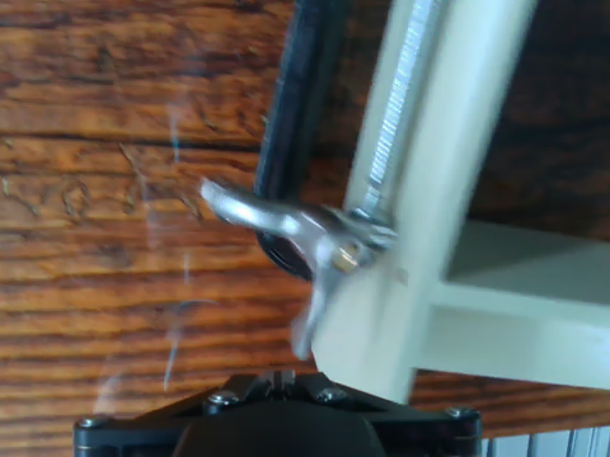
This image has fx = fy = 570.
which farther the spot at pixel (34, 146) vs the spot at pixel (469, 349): spot at pixel (469, 349)
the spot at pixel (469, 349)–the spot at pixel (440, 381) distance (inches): 1.7
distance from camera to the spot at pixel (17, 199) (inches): 16.2
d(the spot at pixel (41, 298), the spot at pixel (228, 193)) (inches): 8.9
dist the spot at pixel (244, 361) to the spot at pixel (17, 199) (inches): 8.5
